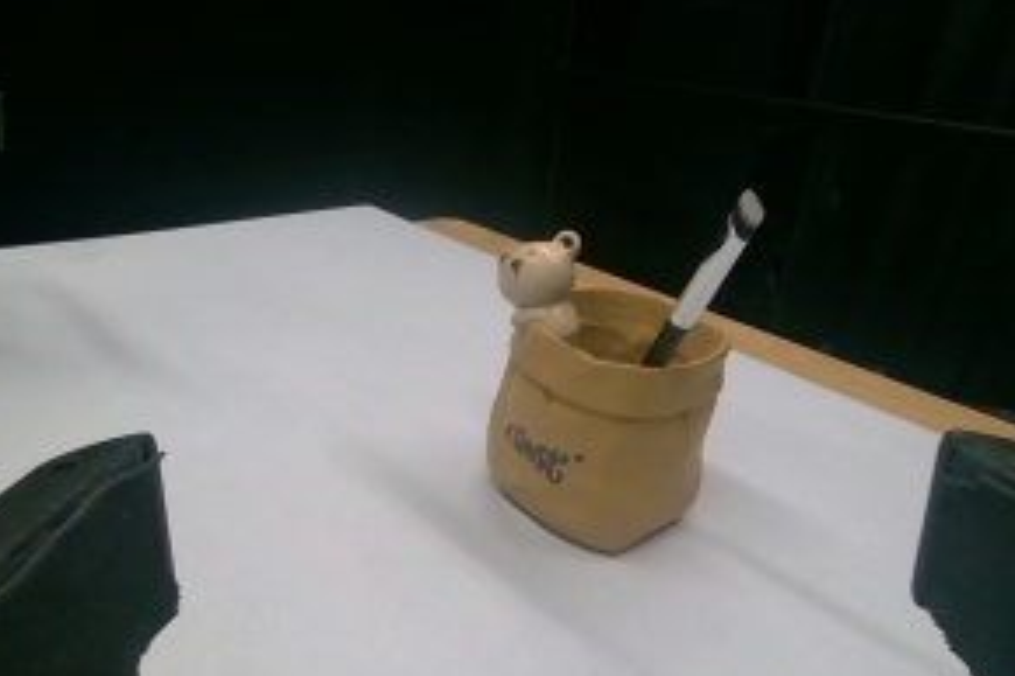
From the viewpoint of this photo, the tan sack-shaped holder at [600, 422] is 26 centimeters away.
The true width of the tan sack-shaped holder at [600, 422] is 8 centimeters.
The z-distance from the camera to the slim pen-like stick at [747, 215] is 19 centimeters.
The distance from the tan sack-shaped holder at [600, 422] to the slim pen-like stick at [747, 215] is 9 centimeters.
